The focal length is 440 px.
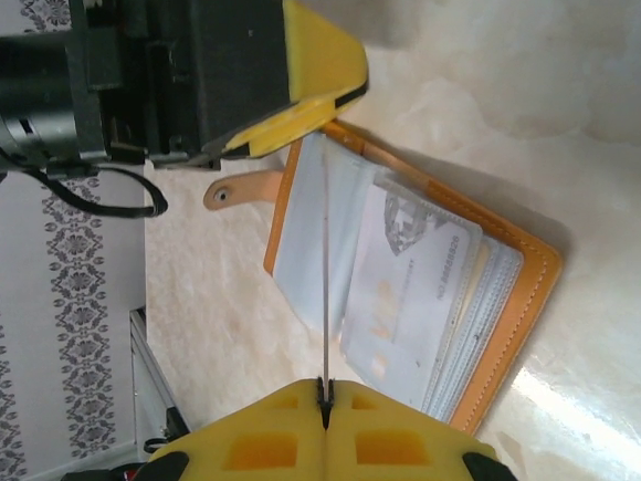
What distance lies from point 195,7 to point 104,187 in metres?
0.528

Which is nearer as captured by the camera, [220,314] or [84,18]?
[84,18]

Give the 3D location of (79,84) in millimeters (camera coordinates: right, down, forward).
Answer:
(-79, -51, 142)

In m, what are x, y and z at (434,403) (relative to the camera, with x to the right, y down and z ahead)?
(0.046, 0.065, 0.172)

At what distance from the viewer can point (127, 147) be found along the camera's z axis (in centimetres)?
15.7

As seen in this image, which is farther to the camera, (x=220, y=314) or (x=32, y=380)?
(x=32, y=380)

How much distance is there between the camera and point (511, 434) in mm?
157

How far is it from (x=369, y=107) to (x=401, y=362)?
11.3cm

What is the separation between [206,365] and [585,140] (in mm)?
387

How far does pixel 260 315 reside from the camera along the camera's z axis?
12.37 inches

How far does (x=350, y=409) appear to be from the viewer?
77 mm

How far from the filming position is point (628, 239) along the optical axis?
11.9 cm

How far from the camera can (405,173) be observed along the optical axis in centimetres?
17.8

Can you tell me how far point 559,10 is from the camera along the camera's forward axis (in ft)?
0.415

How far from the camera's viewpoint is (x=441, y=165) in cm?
16.8

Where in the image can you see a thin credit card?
(325, 258)

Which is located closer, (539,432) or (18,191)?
(539,432)

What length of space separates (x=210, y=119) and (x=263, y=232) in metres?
0.148
